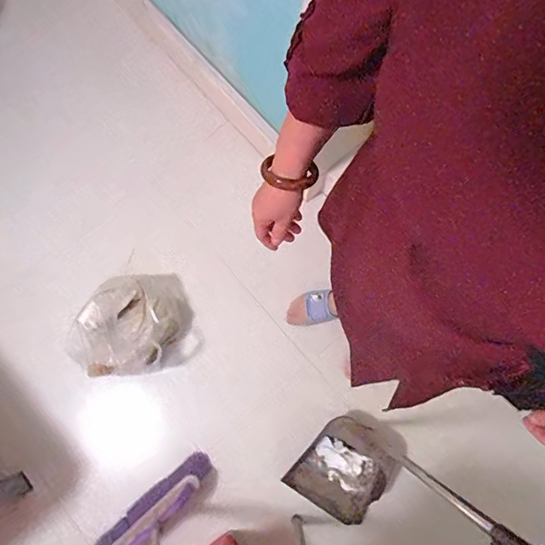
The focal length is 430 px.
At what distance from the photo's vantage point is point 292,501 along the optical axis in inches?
48.38

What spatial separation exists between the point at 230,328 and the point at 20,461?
2.355 ft

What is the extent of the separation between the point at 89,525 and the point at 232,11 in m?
1.527

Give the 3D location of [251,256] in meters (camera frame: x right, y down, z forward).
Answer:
(-0.070, -0.052, 1.396)

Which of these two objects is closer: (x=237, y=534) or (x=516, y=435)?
(x=237, y=534)

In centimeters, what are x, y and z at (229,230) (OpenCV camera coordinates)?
(-14.8, -14.2, 148.2)

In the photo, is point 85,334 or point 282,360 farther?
point 282,360

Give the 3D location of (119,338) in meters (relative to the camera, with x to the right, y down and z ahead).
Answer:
(-0.416, 0.181, 1.167)

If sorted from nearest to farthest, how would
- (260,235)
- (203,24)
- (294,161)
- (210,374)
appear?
(294,161)
(260,235)
(203,24)
(210,374)

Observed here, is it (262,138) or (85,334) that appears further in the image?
(262,138)

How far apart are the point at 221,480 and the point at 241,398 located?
0.760 feet

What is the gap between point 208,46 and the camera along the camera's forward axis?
124.9 centimetres

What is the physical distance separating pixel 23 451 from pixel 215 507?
0.591 meters

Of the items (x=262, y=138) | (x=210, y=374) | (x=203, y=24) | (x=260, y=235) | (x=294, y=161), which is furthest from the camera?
(x=262, y=138)

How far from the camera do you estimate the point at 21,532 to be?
1.187m

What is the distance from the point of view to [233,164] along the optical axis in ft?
4.765

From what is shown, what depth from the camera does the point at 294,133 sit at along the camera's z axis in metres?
0.475

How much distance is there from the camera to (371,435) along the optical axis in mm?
1190

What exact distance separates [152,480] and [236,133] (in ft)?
3.890

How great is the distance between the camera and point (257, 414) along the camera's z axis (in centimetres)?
129.3

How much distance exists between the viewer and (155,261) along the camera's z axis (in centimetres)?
142.1

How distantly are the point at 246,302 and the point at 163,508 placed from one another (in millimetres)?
604

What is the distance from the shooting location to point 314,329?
1345mm
